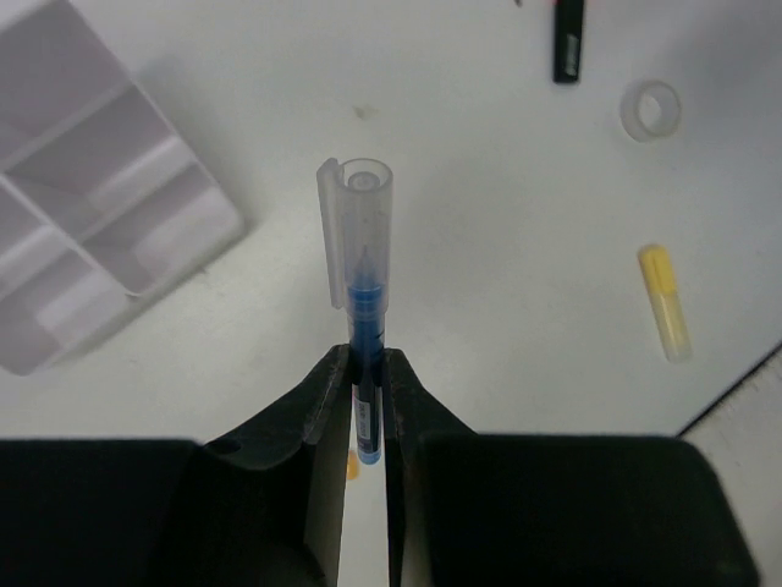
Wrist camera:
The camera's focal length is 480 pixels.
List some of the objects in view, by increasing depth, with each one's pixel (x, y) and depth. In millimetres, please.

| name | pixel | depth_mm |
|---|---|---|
| white compartment tray | [104, 204] | 381 |
| black marker | [560, 39] | 420 |
| clear tape roll | [650, 110] | 448 |
| yellow glue tube | [655, 262] | 454 |

